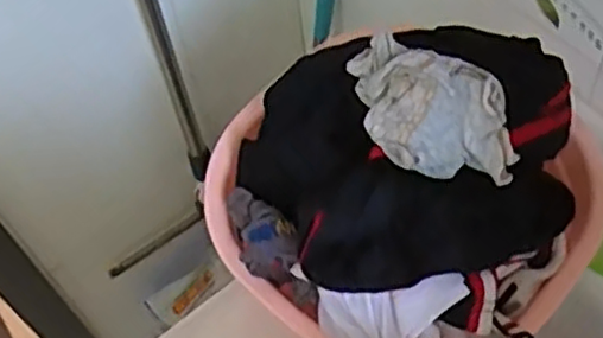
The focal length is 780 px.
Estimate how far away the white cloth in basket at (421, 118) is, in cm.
46.3
